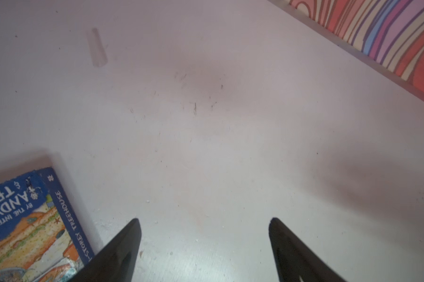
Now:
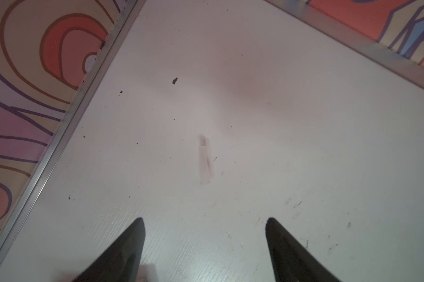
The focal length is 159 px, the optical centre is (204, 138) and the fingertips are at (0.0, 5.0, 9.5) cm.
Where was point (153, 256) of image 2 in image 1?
[59, 148]
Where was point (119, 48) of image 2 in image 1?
out of view
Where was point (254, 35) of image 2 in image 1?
out of view
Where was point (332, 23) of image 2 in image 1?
out of view
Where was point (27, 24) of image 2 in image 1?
out of view
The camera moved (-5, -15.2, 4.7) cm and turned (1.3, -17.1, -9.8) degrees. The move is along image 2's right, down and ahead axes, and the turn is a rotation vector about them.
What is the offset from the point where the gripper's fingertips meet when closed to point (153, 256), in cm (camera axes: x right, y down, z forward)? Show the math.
Same point in image 1: (59, 148)
Lens distortion: small
Without the rotation = (59, 148) rotated by (-1.3, 17.1, 9.8) degrees = (129, 133)
Shift in y = 133 − 256 = -123 px
Pixels from centre = 133 − 138 = -5 px
Depth = (focal length × move down − pixels from centre × move ahead) / shift = (159 × (-15.2) − (-5) × 4.7) / (-123) = (-2416.8 − (-23.5)) / (-123) = -2393.3 / (-123) = 19.5 cm
Right of the camera ≈ -6.2 cm
Down from the camera ≈ 13.7 cm
Offset = (right, down, depth) − fingertips = (-6.2, 13.7, 19.5) − (0.0, 5.0, 9.5) = (-6.2, 8.7, 10.0) cm
Between the fingers? no
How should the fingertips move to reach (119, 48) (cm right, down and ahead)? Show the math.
Same point in image 1: out of view, so can't triangulate
Depth ≈ 20.0 cm
Right of the camera ≈ -10.7 cm
Down from the camera ≈ -10.7 cm
Offset = (right, down, depth) − fingertips = (-10.7, -10.7, 20.0) − (0.0, 5.0, 9.5) = (-10.7, -15.7, 10.5) cm
Between the fingers? no
